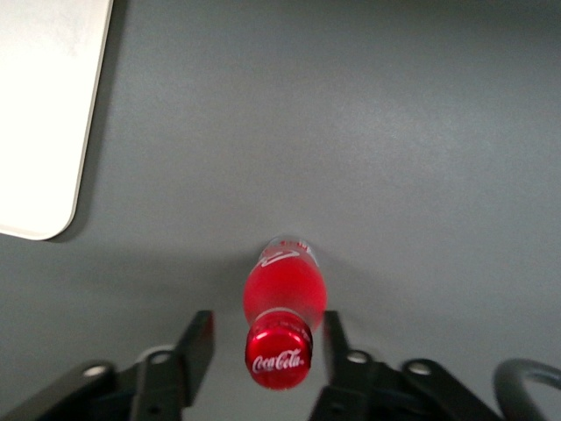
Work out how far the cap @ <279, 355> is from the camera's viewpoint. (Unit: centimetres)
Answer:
Around 13.3 cm.
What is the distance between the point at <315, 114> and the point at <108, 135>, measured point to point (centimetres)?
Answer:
Around 18.7 cm.
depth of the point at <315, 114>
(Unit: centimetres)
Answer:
Around 30.1 cm.
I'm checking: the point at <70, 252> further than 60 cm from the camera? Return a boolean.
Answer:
False
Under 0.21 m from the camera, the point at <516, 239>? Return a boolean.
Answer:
False
